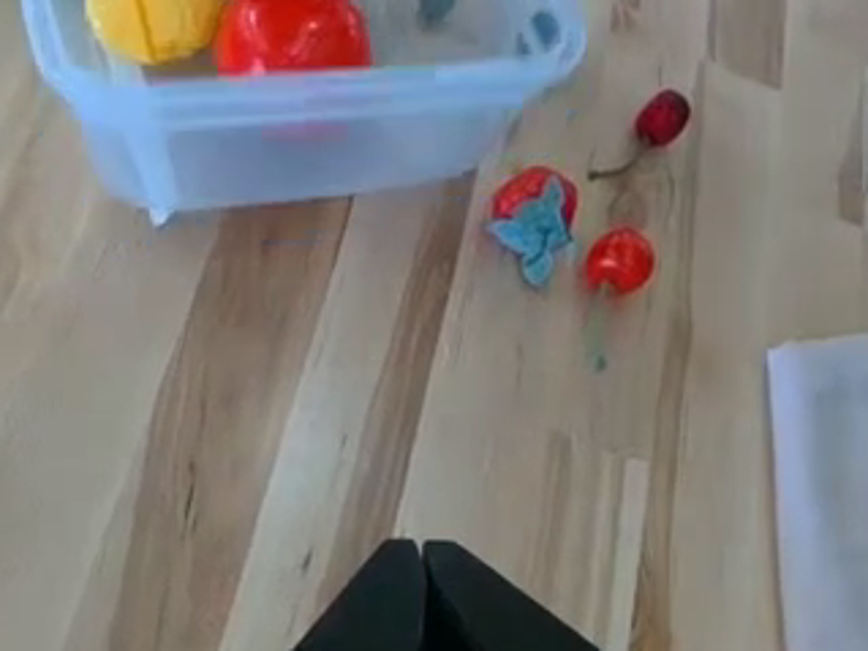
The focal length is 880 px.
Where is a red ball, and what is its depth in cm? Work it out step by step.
Pixel: (289, 17)
Endpoints: (222, 27), (363, 17)
Size in pixels = √((363 - 222)² + (27 - 17)²) = 141 px
Actual size ≈ 4.9 cm
Depth = focal length × actual size / size in pixels = 880 × 4.9 / 141 = 30.6 cm
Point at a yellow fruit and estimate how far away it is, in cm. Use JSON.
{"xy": [140, 25], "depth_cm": 30.5}
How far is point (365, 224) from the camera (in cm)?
32.9
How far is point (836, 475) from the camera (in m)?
0.334
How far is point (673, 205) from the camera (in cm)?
36.7
